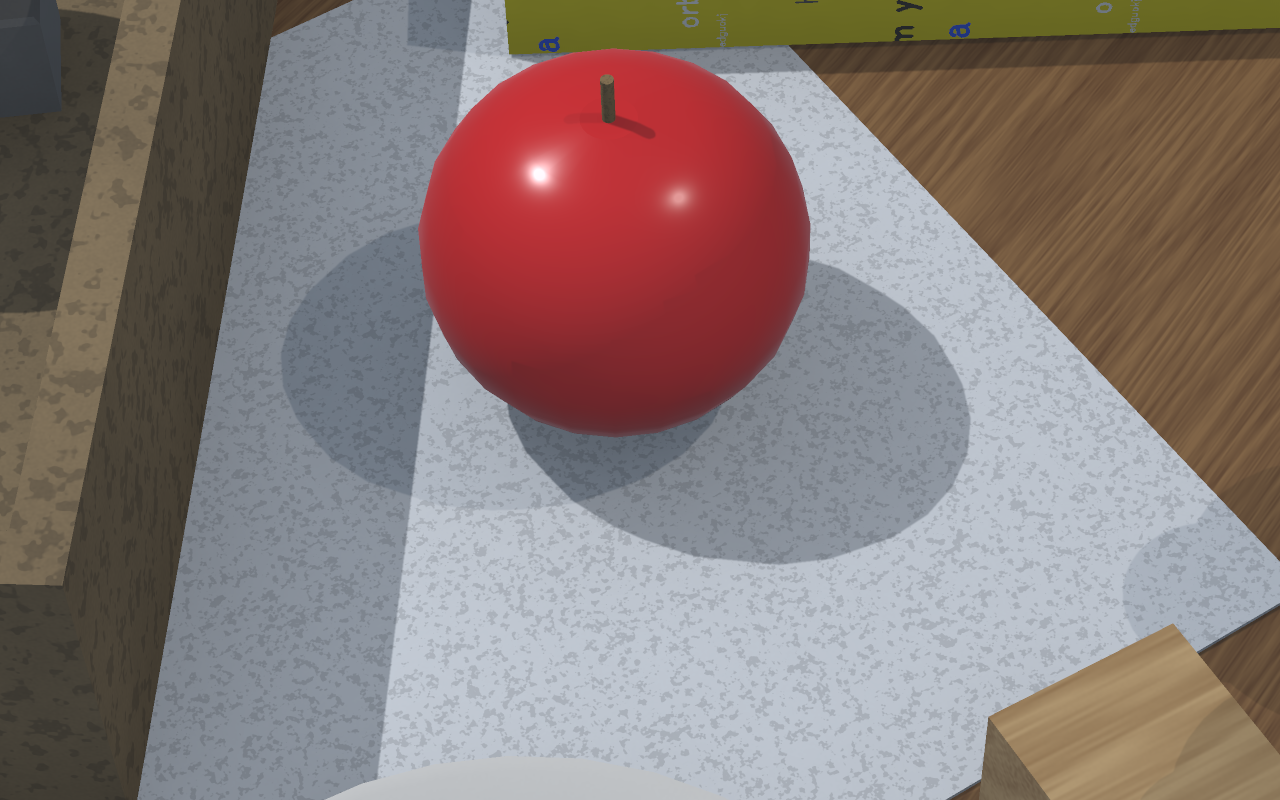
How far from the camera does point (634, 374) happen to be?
576 mm

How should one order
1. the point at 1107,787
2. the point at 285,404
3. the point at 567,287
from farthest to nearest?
the point at 285,404 > the point at 567,287 > the point at 1107,787

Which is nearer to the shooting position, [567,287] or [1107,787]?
[1107,787]

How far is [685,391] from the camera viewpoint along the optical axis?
0.584 meters

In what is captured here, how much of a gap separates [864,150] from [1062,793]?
7.28 inches

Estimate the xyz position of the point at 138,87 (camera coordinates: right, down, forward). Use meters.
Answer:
(-0.092, -0.057, 0.576)

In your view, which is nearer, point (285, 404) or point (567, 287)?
point (567, 287)

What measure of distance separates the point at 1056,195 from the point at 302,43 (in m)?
0.167

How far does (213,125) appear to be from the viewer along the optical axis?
0.625 m

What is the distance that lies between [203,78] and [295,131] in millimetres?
59

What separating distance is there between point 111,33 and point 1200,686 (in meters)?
0.289

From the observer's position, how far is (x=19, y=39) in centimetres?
65.3

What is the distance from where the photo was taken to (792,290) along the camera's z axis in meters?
0.590

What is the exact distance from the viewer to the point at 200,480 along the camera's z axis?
2.013ft

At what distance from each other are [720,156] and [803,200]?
27 millimetres

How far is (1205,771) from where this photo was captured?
524mm

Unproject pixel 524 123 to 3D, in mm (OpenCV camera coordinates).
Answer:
(-21, -51, 579)

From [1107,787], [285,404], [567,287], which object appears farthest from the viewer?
[285,404]

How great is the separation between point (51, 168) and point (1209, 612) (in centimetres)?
25.7

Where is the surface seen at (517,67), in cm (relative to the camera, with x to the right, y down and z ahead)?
(-2.6, -7.2, 68.1)

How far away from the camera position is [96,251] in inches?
21.70

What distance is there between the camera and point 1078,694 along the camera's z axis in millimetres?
534

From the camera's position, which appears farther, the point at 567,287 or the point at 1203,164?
the point at 1203,164
